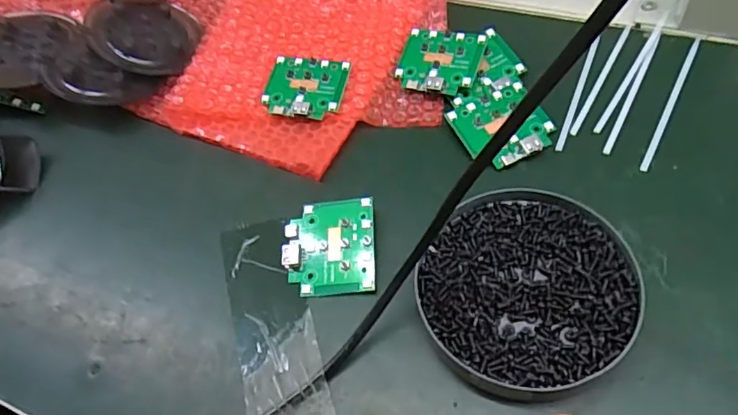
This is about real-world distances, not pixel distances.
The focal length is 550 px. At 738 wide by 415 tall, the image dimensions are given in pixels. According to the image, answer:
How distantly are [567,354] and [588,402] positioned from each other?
1.03 inches

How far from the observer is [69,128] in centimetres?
43.2

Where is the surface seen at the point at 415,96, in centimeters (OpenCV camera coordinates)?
(3.4, -8.0, 39.7)

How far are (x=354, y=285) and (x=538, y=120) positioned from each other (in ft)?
0.546

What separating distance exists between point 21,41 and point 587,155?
449mm

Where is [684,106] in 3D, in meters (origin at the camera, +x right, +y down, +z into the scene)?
(0.208, -0.067, 0.365)

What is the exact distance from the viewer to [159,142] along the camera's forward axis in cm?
41.2

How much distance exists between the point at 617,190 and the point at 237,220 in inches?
9.40

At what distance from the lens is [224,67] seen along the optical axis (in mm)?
418

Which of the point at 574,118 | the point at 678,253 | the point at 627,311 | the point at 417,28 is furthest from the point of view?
the point at 417,28

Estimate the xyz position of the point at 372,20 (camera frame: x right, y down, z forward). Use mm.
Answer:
(2, -146, 433)

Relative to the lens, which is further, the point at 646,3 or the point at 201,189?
the point at 646,3

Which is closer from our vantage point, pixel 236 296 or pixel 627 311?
pixel 627 311

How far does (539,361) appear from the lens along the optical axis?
0.269 meters

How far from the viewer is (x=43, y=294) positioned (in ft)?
1.144

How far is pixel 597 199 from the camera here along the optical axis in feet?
1.094

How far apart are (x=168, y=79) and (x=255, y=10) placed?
87 millimetres

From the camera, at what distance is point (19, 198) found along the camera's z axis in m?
0.393

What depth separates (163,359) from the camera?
31.5 centimetres

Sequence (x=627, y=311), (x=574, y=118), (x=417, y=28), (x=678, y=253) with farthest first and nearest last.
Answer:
(x=417, y=28)
(x=574, y=118)
(x=678, y=253)
(x=627, y=311)

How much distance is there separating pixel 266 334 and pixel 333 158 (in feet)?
0.418

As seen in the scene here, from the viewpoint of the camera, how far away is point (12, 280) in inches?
14.01

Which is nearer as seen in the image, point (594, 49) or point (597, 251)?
point (597, 251)
